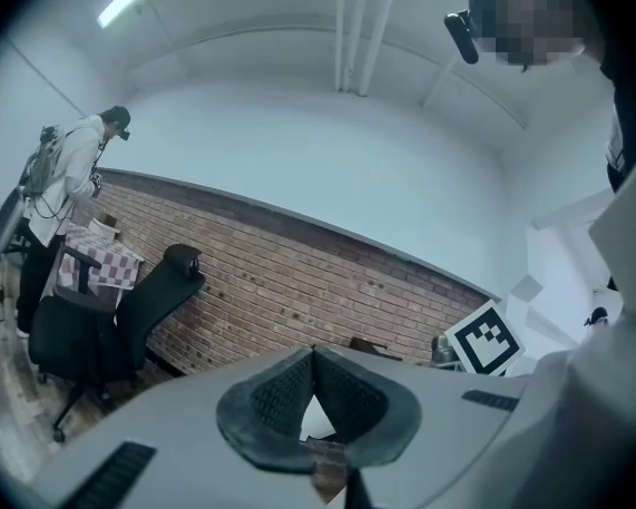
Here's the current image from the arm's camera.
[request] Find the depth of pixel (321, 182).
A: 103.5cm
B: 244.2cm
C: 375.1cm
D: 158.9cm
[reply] A
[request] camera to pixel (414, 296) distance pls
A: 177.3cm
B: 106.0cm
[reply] B
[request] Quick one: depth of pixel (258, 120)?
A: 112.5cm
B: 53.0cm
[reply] A
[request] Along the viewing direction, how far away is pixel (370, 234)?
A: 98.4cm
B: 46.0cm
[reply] A
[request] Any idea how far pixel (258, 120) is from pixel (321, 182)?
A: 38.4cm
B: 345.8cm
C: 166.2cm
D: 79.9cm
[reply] D
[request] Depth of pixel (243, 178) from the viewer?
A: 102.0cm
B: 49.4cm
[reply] A
